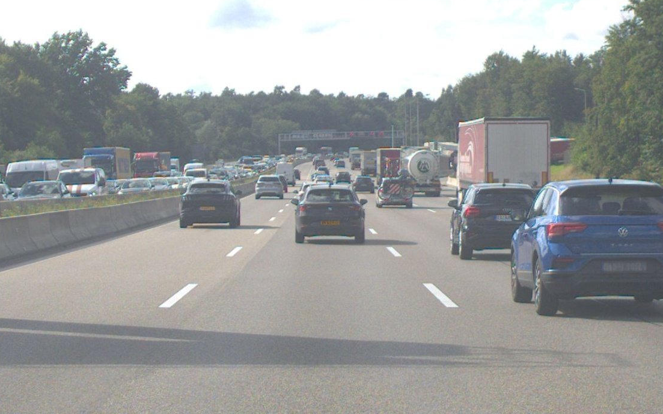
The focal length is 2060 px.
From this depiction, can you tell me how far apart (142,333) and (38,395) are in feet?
19.2

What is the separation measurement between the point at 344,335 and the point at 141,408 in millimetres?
6585

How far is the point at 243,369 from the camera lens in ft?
55.3

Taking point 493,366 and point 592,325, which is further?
point 592,325

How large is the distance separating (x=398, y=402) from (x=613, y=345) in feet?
16.9

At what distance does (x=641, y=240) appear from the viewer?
21.5 meters

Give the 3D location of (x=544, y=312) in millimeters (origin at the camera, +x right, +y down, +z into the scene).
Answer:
(2488, 1220, 24069)

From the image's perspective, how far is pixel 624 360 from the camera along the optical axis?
1760 cm

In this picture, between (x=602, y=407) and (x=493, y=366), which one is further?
(x=493, y=366)

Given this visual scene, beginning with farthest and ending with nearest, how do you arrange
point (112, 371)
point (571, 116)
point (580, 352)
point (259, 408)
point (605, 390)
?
point (571, 116), point (580, 352), point (112, 371), point (605, 390), point (259, 408)

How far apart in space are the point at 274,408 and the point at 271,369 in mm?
2885

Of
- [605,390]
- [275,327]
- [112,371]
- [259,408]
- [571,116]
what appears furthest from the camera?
[571,116]

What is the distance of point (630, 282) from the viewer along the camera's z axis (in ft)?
70.6

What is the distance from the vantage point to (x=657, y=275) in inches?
846

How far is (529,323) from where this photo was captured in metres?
22.1

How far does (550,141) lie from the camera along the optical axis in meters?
78.6

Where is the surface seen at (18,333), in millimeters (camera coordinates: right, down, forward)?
(-3126, 1260, 20579)

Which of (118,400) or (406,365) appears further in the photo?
(406,365)

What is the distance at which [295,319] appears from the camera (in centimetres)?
2294

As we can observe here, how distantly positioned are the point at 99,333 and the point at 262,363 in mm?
3770

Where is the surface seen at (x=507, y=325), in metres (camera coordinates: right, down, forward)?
(1.86, 1.25, 21.78)

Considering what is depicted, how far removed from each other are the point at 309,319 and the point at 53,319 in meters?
2.83

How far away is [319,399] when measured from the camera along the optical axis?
1452 cm
